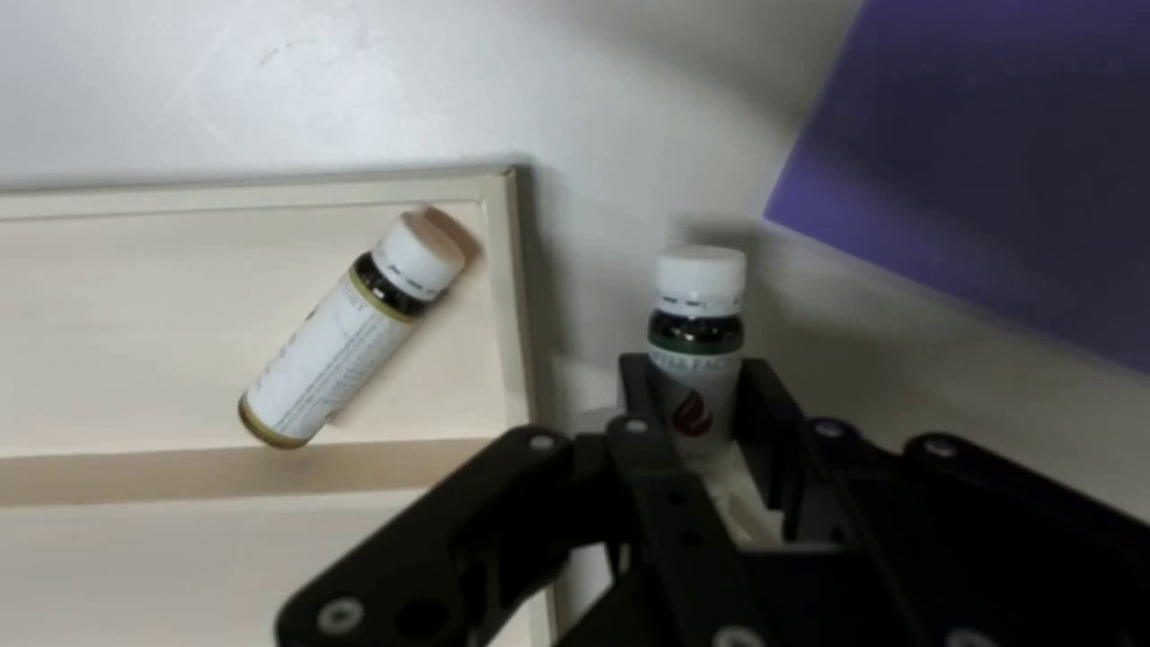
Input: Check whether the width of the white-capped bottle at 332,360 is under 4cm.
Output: yes
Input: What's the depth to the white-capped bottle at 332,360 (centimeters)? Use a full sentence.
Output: The z-distance from the camera to the white-capped bottle at 332,360 is 17.9cm.
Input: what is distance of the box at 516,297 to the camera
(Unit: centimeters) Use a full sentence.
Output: The depth of the box at 516,297 is 17.5cm.
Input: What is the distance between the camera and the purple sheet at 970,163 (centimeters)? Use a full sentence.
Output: In this image, the depth of the purple sheet at 970,163 is roughly 18.2cm.
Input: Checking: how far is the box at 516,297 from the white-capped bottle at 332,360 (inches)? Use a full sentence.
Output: Going straight from the box at 516,297 to the white-capped bottle at 332,360 covers 2.1in.
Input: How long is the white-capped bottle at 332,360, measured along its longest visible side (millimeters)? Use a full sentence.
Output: The estimated length of the white-capped bottle at 332,360 is 83mm.
